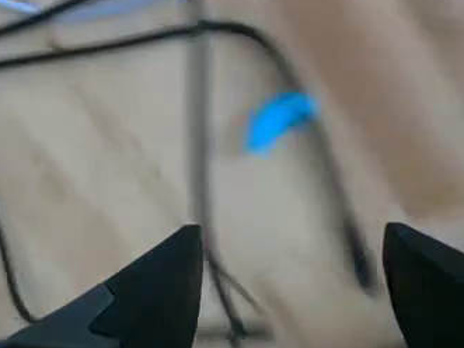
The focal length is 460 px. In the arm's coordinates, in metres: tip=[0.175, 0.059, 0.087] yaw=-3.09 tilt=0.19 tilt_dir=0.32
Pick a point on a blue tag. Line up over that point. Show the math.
Blue tag: pixel (281, 119)
Spot straight below the gripper: (321, 116)
Offset right in the picture ~ -0.017 m
Offset up in the picture ~ -0.002 m
Picture right, in the arm's axes = (cos(yaw), sin(yaw)) = (cos(-3.09), sin(-3.09)) = (-0.999, -0.052)
Picture up, in the arm's axes = (-sin(yaw), cos(yaw)) = (0.052, -0.999)
Move = offset right * picture right + offset up * picture up = -0.017 * (-0.999, -0.052) + (-0.002) * (0.052, -0.999) = (0.017, 0.003) m
Goal = tip + move = (0.175, 0.059) + (0.017, 0.003) = (0.192, 0.062) m
Length of the move = sqrt(0.017**2 + 0.003**2) = 0.017 m
Lined up to begin with (within 0.02 m)? 0.017 < 0.02, so yes
